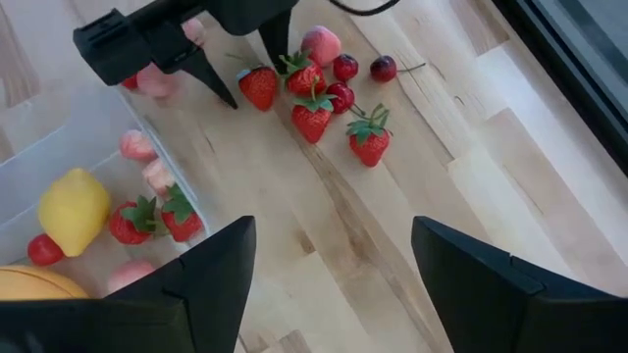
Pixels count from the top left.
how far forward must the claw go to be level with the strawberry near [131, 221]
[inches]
Around 4.2in forward.
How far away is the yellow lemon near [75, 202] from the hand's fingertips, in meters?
It's 0.213m.
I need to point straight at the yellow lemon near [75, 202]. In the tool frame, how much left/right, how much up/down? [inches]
Move 7.0in left and 1.6in down.
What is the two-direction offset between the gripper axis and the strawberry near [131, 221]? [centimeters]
Move the gripper 14.2cm left and 5.7cm down.
